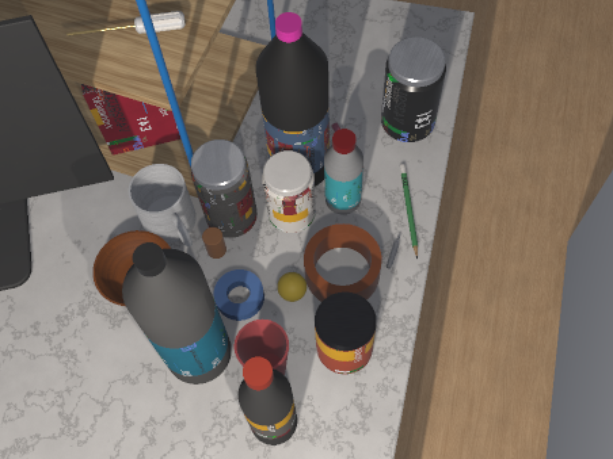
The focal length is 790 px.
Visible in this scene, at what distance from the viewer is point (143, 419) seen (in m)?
0.999

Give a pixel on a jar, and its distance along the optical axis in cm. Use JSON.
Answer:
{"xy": [224, 187], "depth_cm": 97.6}

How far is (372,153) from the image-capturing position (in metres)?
1.158

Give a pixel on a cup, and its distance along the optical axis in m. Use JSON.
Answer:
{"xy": [263, 343], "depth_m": 0.998}

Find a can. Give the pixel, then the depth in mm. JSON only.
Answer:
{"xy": [345, 332], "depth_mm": 925}

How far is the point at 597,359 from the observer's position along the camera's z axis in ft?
4.688

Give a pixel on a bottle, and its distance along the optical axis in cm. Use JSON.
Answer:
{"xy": [294, 94], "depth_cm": 92.5}

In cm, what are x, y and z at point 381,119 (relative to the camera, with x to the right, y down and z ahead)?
(11.1, -16.3, 116.5)

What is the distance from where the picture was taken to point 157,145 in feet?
3.814

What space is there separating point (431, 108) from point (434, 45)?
0.090m

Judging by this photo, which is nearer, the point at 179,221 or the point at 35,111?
the point at 35,111

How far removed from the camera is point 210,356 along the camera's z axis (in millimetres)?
946

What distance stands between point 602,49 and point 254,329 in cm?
159.4

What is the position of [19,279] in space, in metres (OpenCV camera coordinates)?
(-0.396, 0.069, 1.078)

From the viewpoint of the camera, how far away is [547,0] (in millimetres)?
2225

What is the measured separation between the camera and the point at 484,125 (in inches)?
80.78

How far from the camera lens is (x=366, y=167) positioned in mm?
1149

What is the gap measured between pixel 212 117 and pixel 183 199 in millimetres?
192

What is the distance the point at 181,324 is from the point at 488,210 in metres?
1.277

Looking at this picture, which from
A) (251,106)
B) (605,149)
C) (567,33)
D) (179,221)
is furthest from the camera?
(567,33)
